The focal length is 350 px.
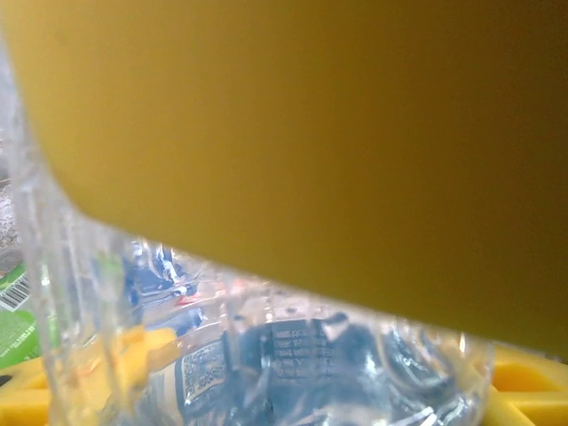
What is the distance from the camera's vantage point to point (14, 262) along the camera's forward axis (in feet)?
0.994

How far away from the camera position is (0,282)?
243 millimetres
